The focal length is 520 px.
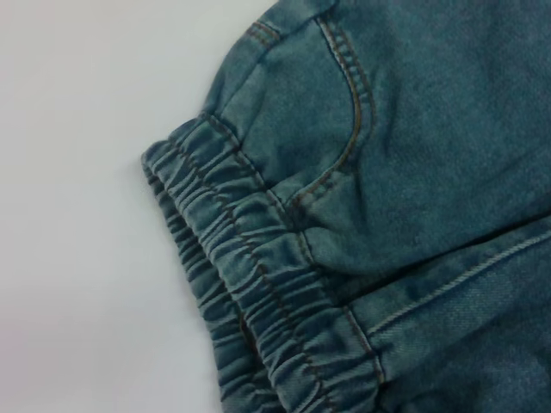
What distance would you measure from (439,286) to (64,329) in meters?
0.177

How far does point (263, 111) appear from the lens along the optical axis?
270mm

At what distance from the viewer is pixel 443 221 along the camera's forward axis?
24.3 centimetres

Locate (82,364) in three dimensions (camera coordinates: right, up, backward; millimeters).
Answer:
(-89, -74, -251)

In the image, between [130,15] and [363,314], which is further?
[130,15]

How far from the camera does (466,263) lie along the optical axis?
0.225 m

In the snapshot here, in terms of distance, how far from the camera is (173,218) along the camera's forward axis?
26.3 cm

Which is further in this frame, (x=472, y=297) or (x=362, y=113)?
(x=362, y=113)

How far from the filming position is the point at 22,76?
302 millimetres

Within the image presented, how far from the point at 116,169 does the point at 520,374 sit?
0.219 m

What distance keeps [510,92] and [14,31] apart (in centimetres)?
28.0

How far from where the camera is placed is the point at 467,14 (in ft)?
0.935

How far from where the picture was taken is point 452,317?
21.8 cm

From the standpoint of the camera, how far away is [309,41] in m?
0.282

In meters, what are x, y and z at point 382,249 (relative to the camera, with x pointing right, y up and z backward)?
(0.052, -0.018, -0.240)

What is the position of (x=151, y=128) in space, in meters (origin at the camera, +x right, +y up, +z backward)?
(-0.064, 0.044, -0.284)

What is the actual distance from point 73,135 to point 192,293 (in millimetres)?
112

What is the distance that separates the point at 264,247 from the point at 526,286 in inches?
4.42

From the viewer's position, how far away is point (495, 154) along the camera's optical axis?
0.257 m

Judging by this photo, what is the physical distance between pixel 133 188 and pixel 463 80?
18.0 cm

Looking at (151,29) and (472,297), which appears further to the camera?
(151,29)
